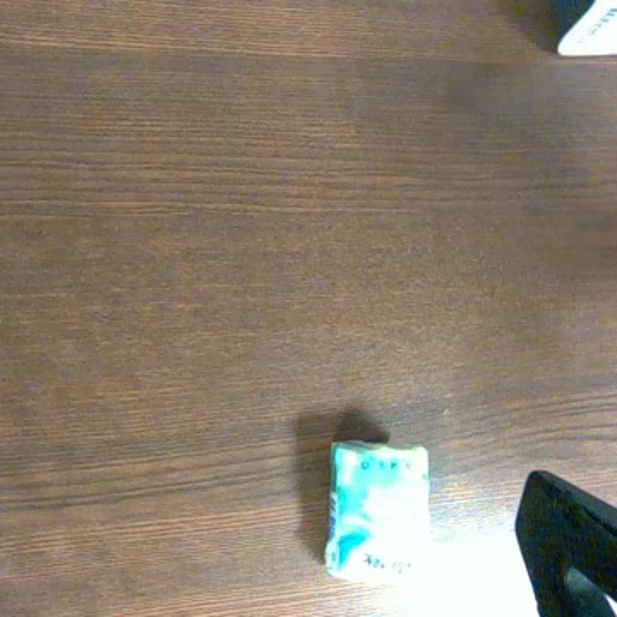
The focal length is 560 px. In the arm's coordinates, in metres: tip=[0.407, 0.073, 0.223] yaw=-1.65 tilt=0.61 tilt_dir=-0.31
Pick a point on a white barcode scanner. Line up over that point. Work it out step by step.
White barcode scanner: at (607, 26)
Where the gripper would land: (181, 419)
Error right in the picture ≈ 0.275 m
Error up in the picture ≈ 0.262 m
Picture right, in the arm's axes = (cos(yaw), sin(yaw)) = (cos(-1.65), sin(-1.65)) = (-0.079, -0.997)
Picture up, in the arm's axes = (-sin(yaw), cos(yaw)) = (0.997, -0.079)
Move = error right × picture right + error up × picture up = 0.275 × (-0.079, -0.997) + 0.262 × (0.997, -0.079) = (0.239, -0.295) m
Target = tip + move = (0.407, 0.073) + (0.239, -0.295) = (0.646, -0.222) m
Distance to move = √(0.239² + (-0.295)²) = 0.380 m
Lined up before moving (within 0.02 m)? 0.380 ≥ 0.02, so no
